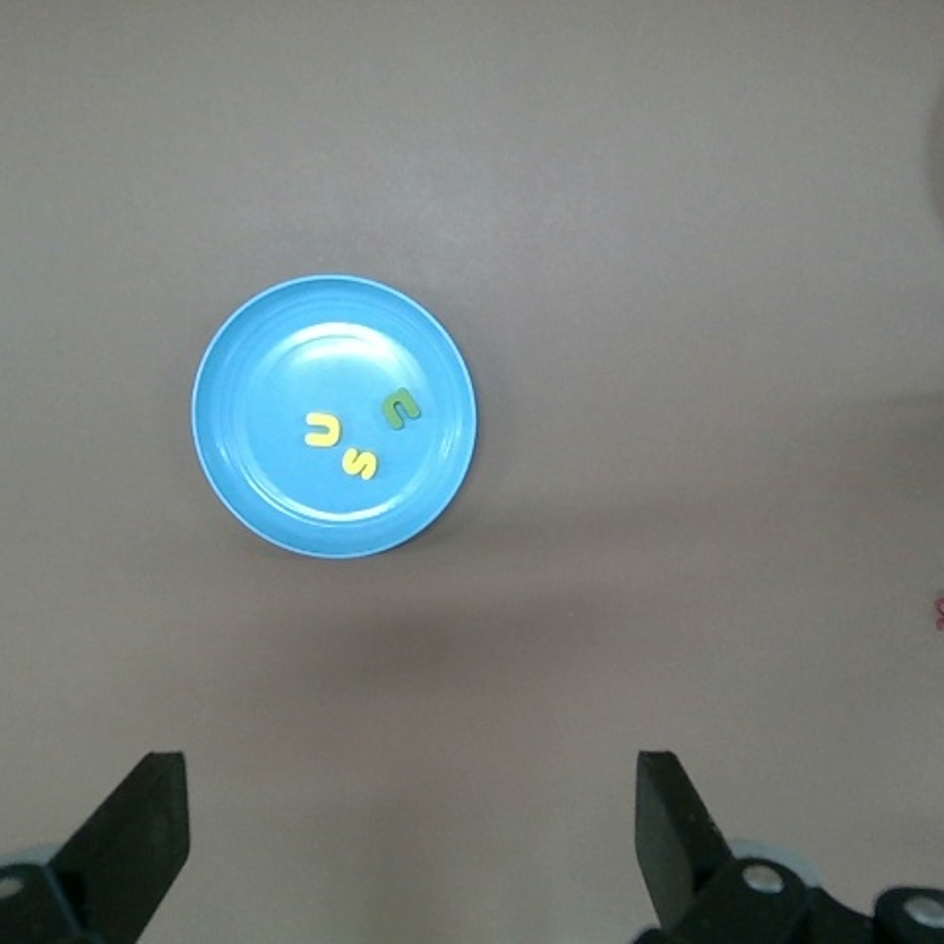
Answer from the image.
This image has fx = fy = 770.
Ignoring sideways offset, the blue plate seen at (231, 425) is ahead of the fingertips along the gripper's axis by 0.39 metres.
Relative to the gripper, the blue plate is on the left.
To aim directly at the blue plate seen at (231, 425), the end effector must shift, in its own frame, up.
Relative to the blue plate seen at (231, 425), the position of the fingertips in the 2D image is lower.
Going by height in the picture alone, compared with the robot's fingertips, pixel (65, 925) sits lower.
